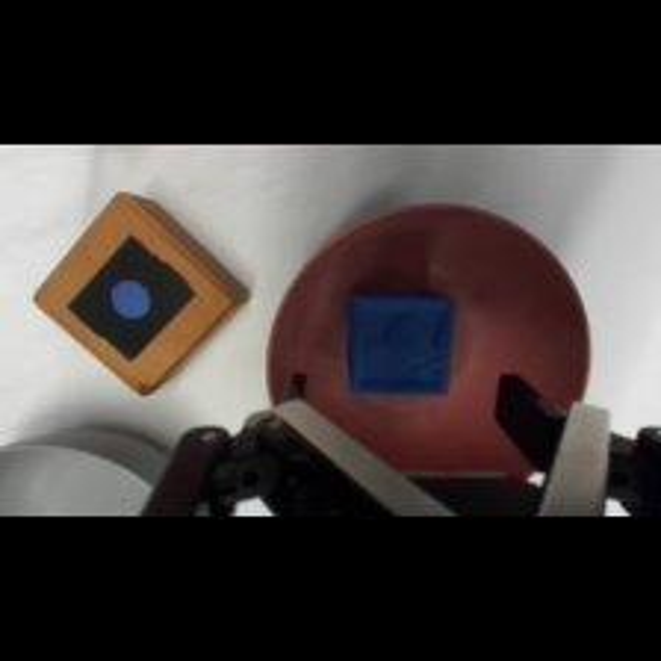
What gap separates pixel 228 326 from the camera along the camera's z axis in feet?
0.813

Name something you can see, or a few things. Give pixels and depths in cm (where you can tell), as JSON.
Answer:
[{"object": "pink bowl", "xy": [523, 302], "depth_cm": 21.3}, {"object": "blue cube", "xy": [399, 343]}]

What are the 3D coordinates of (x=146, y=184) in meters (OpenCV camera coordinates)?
(-0.120, -0.098, 0.231)

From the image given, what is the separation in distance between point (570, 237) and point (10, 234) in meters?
0.373

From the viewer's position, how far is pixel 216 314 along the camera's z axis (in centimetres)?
20.9

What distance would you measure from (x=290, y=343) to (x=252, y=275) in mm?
61

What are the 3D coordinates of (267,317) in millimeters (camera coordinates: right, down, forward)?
(-45, -12, 247)

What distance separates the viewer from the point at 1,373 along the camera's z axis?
0.253 m

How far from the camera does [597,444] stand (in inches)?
3.63

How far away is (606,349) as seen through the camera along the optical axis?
25.2 cm

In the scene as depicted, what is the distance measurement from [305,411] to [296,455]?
0.014 meters

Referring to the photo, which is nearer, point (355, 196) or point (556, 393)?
point (556, 393)

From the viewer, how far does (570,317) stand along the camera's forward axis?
191 mm

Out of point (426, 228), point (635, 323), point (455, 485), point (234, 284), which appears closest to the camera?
point (455, 485)

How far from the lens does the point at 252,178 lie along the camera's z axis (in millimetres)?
231

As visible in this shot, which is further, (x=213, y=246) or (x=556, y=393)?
(x=213, y=246)

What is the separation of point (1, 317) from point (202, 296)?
158 millimetres

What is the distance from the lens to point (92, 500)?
26.8 centimetres
